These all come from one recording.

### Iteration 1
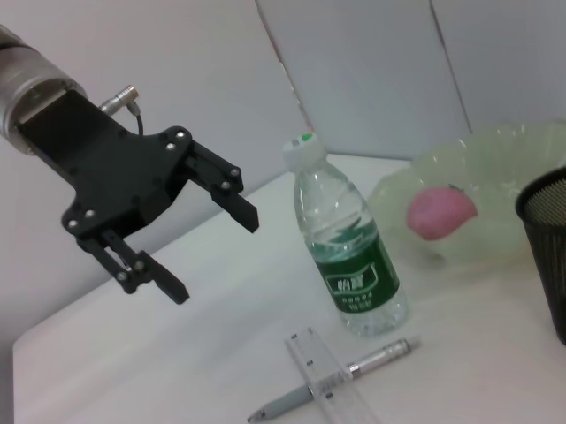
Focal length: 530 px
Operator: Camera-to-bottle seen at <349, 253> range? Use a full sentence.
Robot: The distance between the lens and the bottle seen at <349, 253> is 422 millimetres.
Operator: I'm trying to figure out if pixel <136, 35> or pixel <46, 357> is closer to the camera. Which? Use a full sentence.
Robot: Measured from the camera, the closer of pixel <136, 35> and pixel <46, 357> is pixel <46, 357>.
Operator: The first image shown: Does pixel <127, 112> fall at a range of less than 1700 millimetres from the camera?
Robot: yes
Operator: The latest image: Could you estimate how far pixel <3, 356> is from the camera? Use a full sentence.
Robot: Pixel <3, 356> has a depth from the camera of 811 millimetres.

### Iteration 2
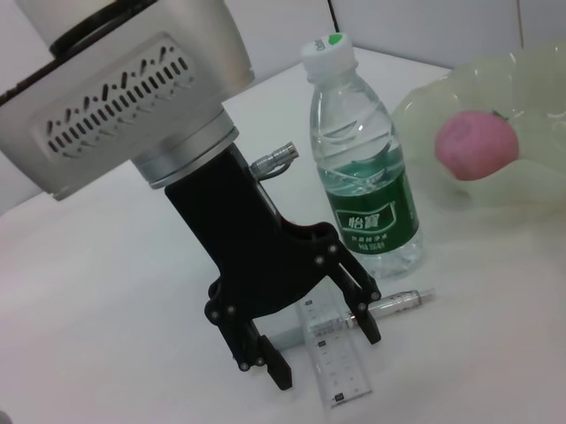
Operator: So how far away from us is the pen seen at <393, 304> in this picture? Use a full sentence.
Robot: The range from the camera to the pen seen at <393, 304> is 371 millimetres.
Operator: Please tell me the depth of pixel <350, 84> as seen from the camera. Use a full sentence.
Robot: By my estimate, pixel <350, 84> is 337 millimetres from the camera.

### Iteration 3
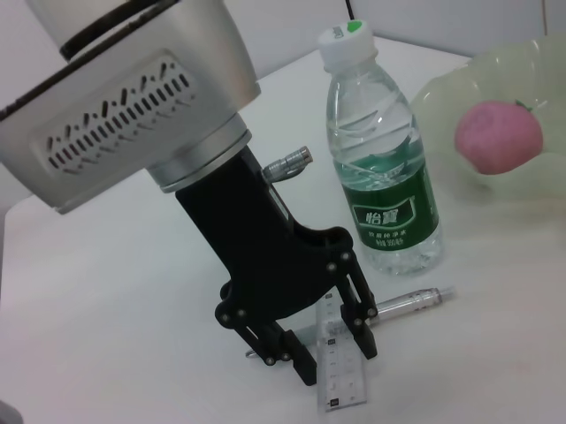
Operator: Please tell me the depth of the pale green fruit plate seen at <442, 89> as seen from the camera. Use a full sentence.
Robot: The scene depth at the pale green fruit plate seen at <442, 89> is 505 millimetres.
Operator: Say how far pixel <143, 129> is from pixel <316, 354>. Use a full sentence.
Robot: Taking depth into account, pixel <143, 129> and pixel <316, 354> are 220 millimetres apart.
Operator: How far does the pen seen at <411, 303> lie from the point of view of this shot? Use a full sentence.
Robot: The camera sees the pen seen at <411, 303> at a depth of 361 millimetres.
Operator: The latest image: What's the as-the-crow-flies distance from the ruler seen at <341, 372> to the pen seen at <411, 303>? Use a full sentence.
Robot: A straight line from the ruler seen at <341, 372> to the pen seen at <411, 303> would be 66 millimetres long.
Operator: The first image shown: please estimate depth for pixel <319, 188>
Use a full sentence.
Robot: Pixel <319, 188> sits 416 millimetres from the camera.

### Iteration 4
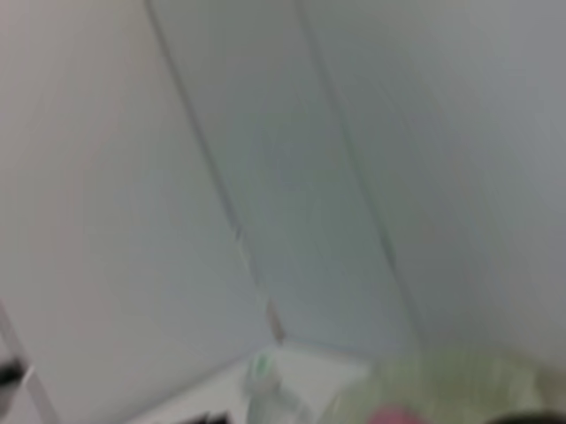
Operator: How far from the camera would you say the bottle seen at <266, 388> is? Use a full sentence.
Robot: Relative to the camera, the bottle seen at <266, 388> sits at a depth of 410 millimetres.
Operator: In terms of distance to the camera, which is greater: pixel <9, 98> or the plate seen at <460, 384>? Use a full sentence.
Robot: As for pixel <9, 98> and the plate seen at <460, 384>, the farther away is pixel <9, 98>.
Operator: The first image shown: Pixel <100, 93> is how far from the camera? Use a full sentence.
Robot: The distance from the camera to pixel <100, 93> comes out to 835 millimetres.
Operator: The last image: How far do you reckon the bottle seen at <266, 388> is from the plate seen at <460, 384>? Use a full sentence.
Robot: The bottle seen at <266, 388> and the plate seen at <460, 384> are 276 millimetres apart.
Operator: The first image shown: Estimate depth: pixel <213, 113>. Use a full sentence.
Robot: Pixel <213, 113> lies at roughly 916 millimetres from the camera.
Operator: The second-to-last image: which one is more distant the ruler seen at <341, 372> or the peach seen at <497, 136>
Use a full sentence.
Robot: Between the ruler seen at <341, 372> and the peach seen at <497, 136>, the greater distance from the camera belongs to the peach.
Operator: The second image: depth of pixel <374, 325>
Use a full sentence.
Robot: From the lens, pixel <374, 325> is about 342 millimetres away.
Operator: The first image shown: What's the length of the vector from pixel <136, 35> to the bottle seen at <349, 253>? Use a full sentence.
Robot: Between pixel <136, 35> and the bottle seen at <349, 253>, the distance is 596 millimetres.
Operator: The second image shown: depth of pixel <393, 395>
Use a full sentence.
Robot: Looking through the camera, pixel <393, 395> is about 321 millimetres away.
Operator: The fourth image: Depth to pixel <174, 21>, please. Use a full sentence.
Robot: Measured from the camera, pixel <174, 21> is 887 millimetres away.
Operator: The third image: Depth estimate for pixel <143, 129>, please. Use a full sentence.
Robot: The depth of pixel <143, 129> is 199 millimetres.
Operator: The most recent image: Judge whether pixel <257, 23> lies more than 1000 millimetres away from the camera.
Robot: no
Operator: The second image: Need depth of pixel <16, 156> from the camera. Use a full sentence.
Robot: Pixel <16, 156> is at a depth of 211 millimetres.
